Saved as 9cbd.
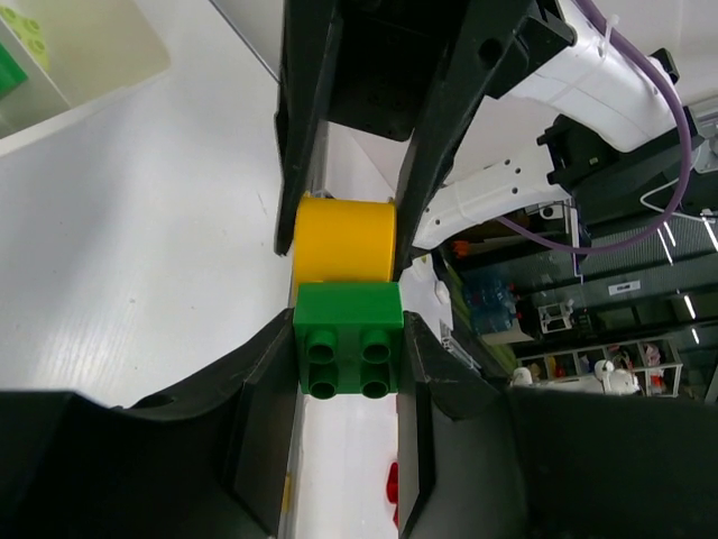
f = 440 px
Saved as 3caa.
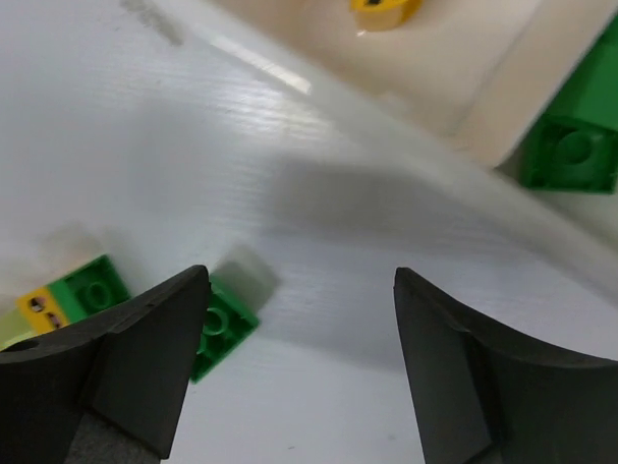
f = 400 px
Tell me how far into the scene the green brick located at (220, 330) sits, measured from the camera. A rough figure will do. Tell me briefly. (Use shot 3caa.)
About 18 cm from the camera.
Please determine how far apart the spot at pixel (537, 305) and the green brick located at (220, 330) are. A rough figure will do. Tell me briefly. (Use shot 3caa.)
~14 cm
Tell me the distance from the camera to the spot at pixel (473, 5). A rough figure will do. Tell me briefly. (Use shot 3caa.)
15 cm or so.
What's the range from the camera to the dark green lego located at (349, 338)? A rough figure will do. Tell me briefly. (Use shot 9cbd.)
It's about 13 cm away.
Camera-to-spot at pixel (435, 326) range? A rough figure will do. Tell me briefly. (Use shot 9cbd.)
Estimated at 103 cm.
